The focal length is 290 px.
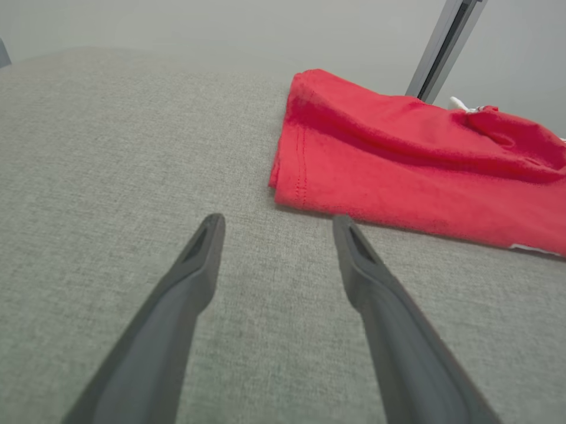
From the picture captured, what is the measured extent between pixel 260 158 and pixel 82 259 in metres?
0.123

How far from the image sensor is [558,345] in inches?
5.35

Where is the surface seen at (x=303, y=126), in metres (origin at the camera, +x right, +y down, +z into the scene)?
(0.017, -0.068, 0.228)

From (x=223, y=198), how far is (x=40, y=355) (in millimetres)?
107

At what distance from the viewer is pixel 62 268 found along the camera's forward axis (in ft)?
0.436

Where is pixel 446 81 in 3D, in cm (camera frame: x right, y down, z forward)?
(36.5, -29.2, 62.3)

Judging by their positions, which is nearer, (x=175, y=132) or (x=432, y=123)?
(x=175, y=132)

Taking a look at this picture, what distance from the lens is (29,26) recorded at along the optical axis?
0.644 metres

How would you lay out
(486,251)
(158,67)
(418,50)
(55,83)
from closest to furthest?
(486,251), (55,83), (158,67), (418,50)

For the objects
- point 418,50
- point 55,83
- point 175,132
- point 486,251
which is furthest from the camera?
point 418,50

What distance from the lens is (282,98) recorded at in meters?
0.297

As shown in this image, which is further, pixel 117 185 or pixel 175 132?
pixel 175 132

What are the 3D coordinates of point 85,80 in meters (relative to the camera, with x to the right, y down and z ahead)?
(-0.192, -0.128, 0.275)

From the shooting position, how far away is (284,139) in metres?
0.210

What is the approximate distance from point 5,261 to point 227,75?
0.273m

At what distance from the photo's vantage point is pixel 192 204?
0.553 feet

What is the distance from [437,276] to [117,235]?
0.169 metres

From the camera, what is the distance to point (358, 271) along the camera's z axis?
0.079m

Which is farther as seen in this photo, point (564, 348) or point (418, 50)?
point (418, 50)

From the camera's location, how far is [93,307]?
12.3 centimetres

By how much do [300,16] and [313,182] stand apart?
53.6 centimetres

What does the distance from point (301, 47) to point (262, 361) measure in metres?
0.637

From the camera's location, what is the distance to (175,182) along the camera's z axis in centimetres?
18.0
